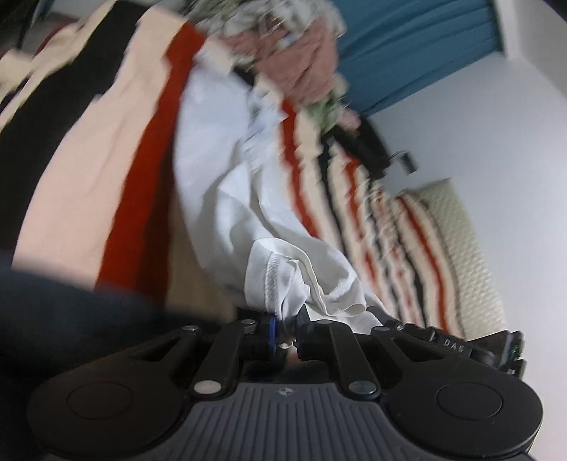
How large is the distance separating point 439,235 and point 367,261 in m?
0.95

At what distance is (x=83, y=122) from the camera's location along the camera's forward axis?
240 millimetres

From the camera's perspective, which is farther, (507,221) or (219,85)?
(507,221)

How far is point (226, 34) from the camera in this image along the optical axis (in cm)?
99.8

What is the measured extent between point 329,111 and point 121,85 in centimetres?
149.8

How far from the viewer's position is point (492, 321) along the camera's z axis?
126.0 centimetres

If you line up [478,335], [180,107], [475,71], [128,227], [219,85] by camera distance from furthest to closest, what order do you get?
1. [475,71]
2. [478,335]
3. [219,85]
4. [180,107]
5. [128,227]

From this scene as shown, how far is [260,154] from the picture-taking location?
21.60 inches

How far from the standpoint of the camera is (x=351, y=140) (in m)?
1.55

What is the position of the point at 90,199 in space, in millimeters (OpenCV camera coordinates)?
(-228, -57, 246)

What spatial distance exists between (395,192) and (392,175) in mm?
163

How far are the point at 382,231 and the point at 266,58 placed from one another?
3.442 feet

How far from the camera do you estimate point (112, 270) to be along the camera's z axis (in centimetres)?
24.9

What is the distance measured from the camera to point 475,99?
1537 millimetres

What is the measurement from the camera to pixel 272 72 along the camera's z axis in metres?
1.11

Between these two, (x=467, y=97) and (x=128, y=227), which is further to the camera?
(x=467, y=97)

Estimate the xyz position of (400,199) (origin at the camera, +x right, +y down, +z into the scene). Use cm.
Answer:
(77.6, -32.4, 163.6)
